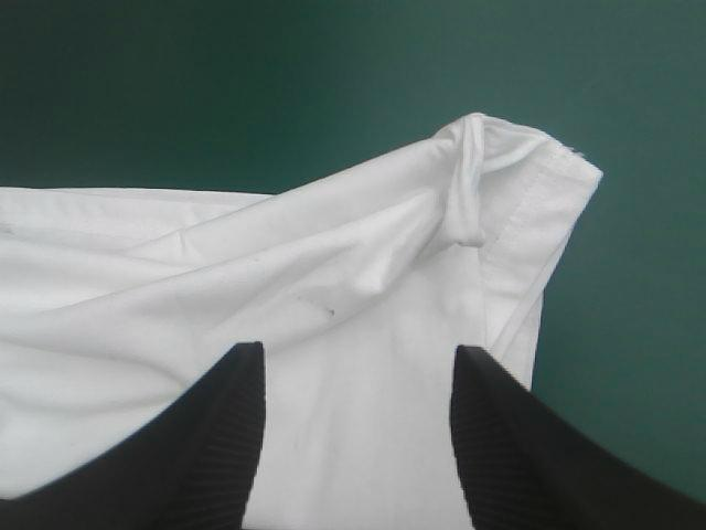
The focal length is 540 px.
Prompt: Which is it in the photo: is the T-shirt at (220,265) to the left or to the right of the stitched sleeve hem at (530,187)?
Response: Left

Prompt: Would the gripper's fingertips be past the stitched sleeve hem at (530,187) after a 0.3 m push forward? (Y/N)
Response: Y

